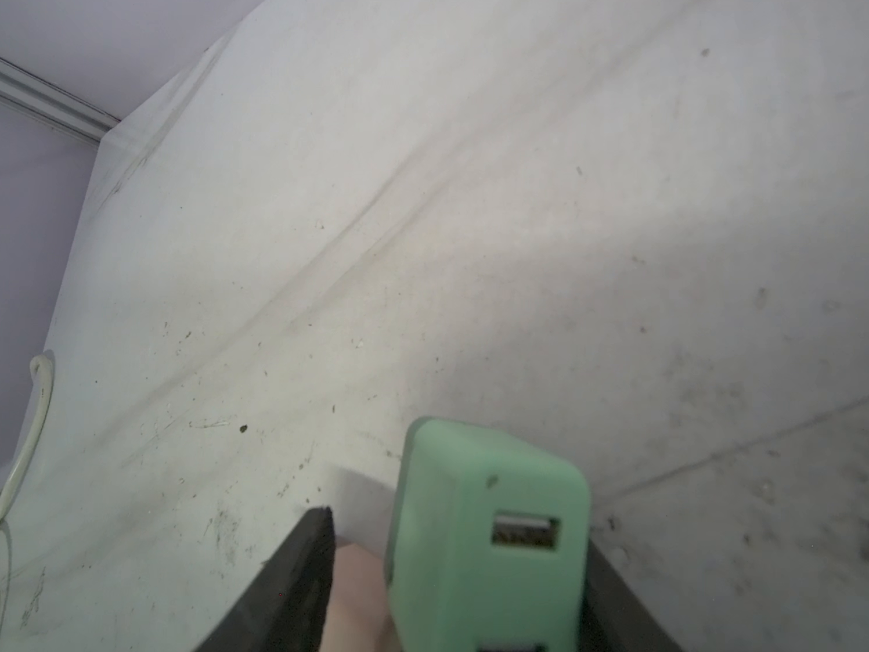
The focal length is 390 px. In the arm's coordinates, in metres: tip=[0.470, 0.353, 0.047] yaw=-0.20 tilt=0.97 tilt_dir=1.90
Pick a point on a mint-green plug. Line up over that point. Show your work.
Mint-green plug: at (482, 537)
Going straight down, the gripper lands at: (476, 512)
Error right in the picture ≈ 0.028 m
Error up in the picture ≈ 0.004 m
Picture right, in the arm's axes = (cos(yaw), sin(yaw)) = (cos(-0.20), sin(-0.20)) = (0.980, -0.199)
Picture up, in the arm's axes = (-sin(yaw), cos(yaw)) = (0.199, 0.980)
Move = error right × picture right + error up × picture up = 0.028 × (0.980, -0.199) + 0.004 × (0.199, 0.980) = (0.028, -0.002) m
Goal = tip + move = (0.470, 0.353) + (0.028, -0.002) = (0.498, 0.351) m
Distance to move = √(0.028² + (-0.002)²) = 0.028 m
Lined up to begin with (within 0.02 m)? 0.028 ≥ 0.02, so no
